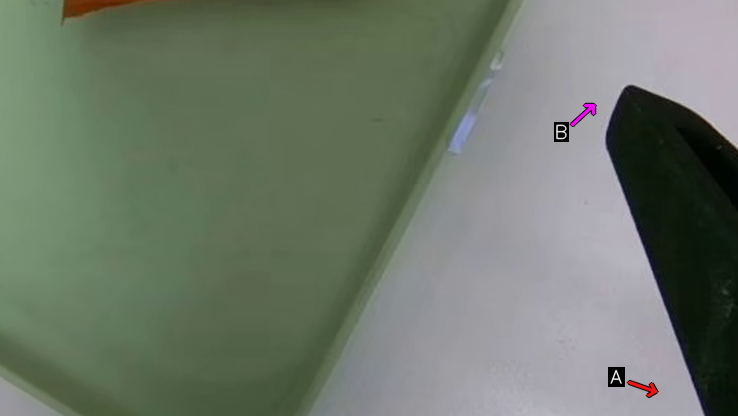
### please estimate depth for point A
Looks like 24.5 cm.

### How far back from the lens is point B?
Estimated at 24.7 cm.

